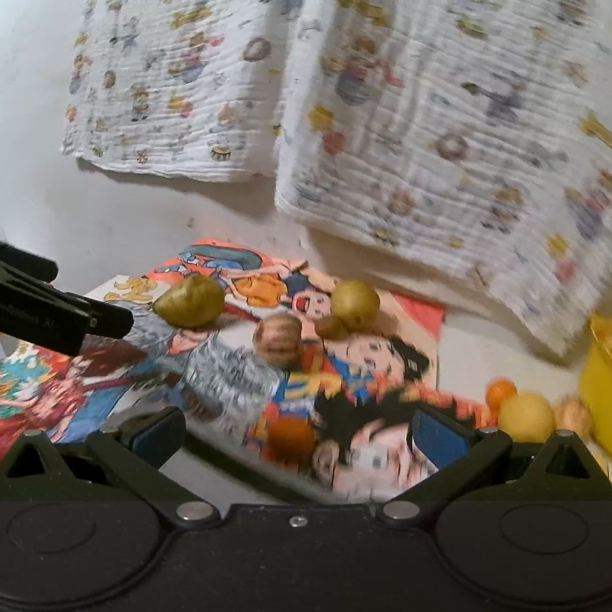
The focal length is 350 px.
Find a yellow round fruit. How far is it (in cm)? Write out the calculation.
Location: (191, 302)
Edges: (175, 284), (207, 323)
Size in pixels = sqrt((207 - 175)**2 + (323 - 284)**2) = 50 px
True size ~ 5.2 cm
Depth = focal length * true size / size in pixels = 350 * 5.2 / 50 = 36.4 cm
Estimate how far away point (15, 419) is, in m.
0.218
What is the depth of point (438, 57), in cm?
28.1
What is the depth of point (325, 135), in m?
0.339
